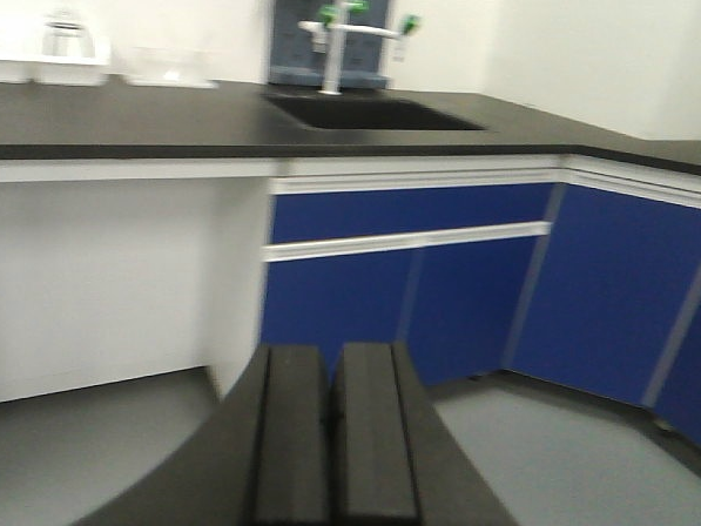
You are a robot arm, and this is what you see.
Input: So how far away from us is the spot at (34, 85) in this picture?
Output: 49in
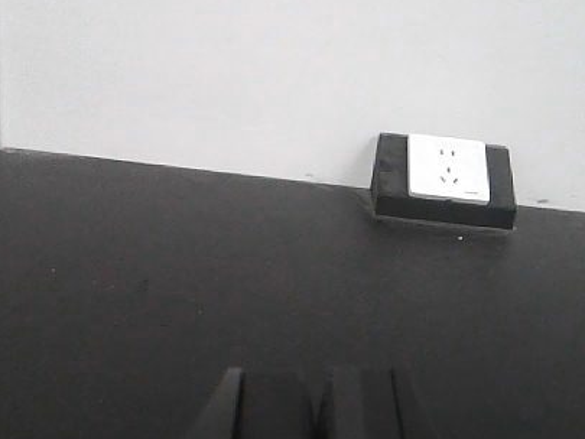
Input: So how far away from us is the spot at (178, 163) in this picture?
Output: 32in
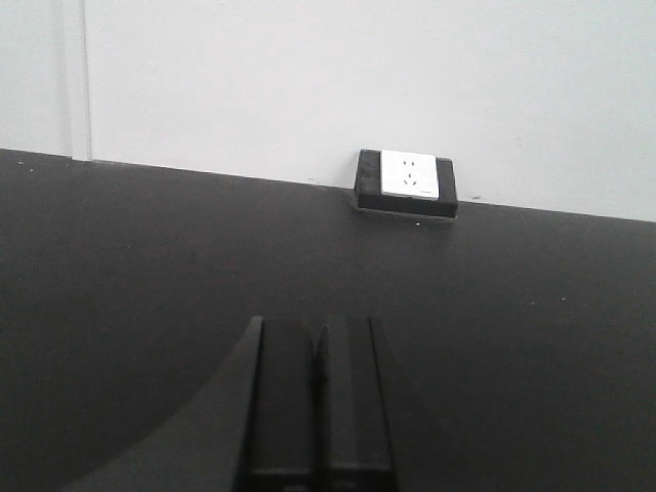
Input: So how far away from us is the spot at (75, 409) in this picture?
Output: 13in
